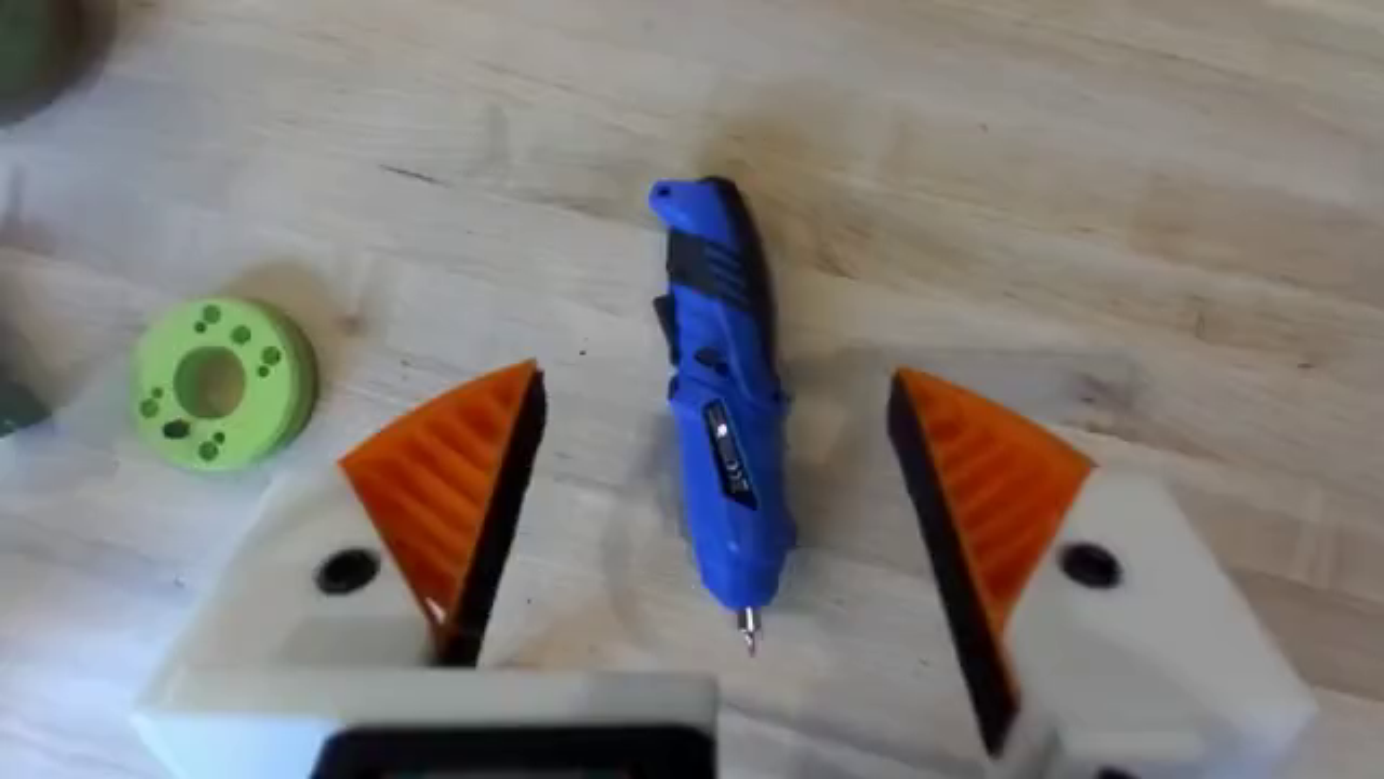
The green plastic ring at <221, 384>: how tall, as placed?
2.1 cm.
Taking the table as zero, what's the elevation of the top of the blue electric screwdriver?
4.5 cm.
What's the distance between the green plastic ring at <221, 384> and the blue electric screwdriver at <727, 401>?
26.9 cm.
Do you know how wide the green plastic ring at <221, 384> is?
8.9 cm.
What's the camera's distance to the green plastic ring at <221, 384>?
41.4 cm.
